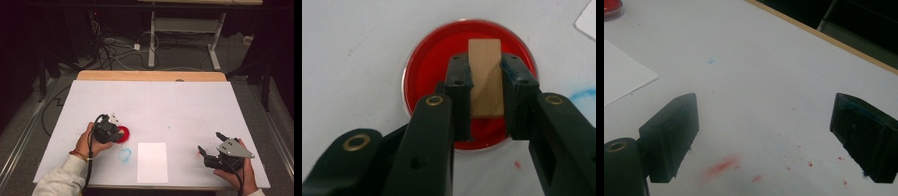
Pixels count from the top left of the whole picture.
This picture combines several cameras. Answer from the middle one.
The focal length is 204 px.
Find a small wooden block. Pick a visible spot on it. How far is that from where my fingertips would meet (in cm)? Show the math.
Where the fingertips would meet: pixel (481, 74), depth ≈ 10.8 cm
Small wooden block: pixel (484, 67), depth ≈ 10.2 cm
Ahead = object depth − fingertip depth = 10.2 − 10.8 = -0.6 cm
Right of the fingertips ≈ 0.2 cm
Down from the fingertips ≈ -0.4 cm
Distance = √(ahead² + right² + down²) = √((-0.6)² + 0.2² + (-0.4)²) = 0.7 cm
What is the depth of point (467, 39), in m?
0.124
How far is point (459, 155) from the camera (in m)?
0.122
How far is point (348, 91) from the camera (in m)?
0.134
